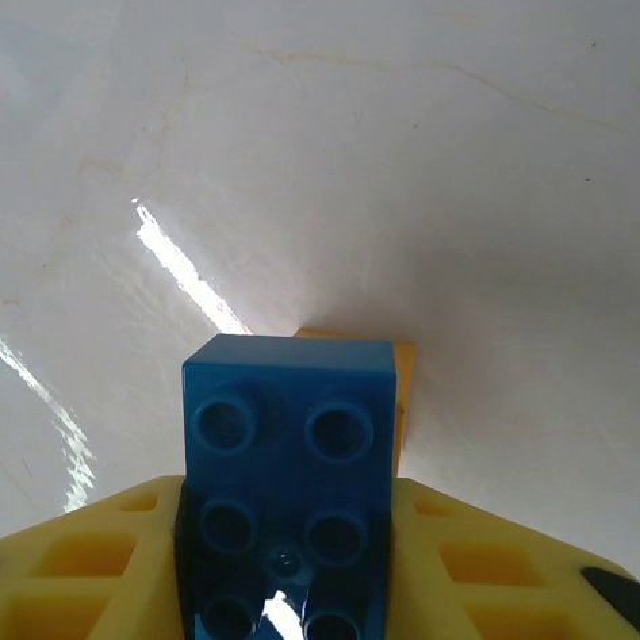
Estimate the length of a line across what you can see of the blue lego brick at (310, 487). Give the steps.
True size ≈ 3.1 cm
Opposite edges: (186, 487), (391, 487)
Size in the image = 391 - 186 = 205 px
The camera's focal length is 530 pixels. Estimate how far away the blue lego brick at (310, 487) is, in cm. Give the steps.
Distance = focal length · true size / size in the image = 530 · 3.1 / 205 = 8.0 cm
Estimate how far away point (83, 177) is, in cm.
15.3
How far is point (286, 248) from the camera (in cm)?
14.0
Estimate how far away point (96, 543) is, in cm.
7.1
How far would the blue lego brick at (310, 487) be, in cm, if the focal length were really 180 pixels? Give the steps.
Distance = focal length · true size / size in the image = 180 · 3.1 / 205 = 2.7 cm
